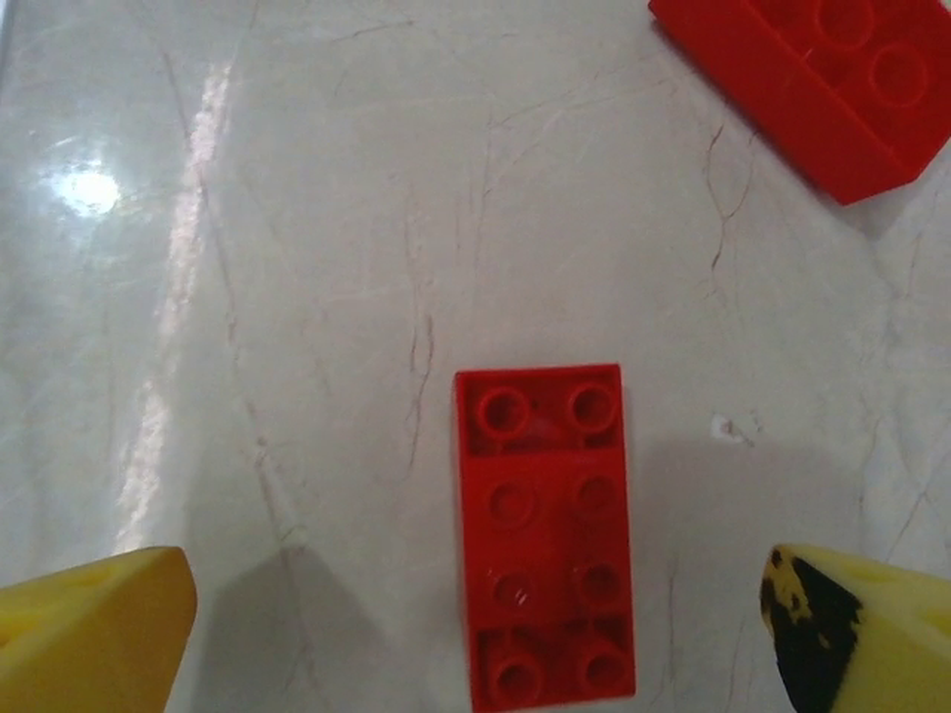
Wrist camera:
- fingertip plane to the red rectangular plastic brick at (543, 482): 2 centimetres
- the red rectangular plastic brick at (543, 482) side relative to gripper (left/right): right
